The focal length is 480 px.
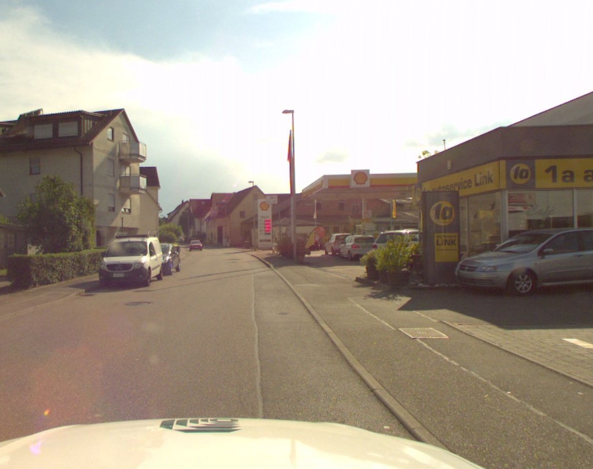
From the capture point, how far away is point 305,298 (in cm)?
1264

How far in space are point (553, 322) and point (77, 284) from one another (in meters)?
14.0

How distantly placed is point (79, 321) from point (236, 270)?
15882mm

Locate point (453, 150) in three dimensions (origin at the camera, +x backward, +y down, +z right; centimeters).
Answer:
(-1771, -278, 496)

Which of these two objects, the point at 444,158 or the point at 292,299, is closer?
the point at 292,299

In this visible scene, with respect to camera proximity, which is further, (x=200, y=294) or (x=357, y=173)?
(x=357, y=173)

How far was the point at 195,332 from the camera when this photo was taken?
26.0 feet

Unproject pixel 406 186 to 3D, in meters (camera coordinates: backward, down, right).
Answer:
(-33.83, -3.13, 6.67)

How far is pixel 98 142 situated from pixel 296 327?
30.8m

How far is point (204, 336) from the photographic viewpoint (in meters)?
7.64

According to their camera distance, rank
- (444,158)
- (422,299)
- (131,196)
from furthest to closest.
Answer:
1. (131,196)
2. (444,158)
3. (422,299)

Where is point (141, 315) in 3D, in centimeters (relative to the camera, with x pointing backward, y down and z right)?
(-937, 166, -322)

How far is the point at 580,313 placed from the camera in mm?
9938

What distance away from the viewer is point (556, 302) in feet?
37.9

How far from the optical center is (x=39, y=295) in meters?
13.0

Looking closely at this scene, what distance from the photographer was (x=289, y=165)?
30.6 meters

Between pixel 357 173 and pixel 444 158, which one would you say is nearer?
pixel 444 158

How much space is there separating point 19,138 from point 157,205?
68.2 ft

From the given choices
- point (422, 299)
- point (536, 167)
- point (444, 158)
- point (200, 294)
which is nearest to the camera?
point (422, 299)

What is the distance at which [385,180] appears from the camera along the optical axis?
1323 inches

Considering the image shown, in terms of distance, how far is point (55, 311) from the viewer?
9.98m

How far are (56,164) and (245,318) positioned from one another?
30.5 m

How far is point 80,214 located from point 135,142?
2299 cm
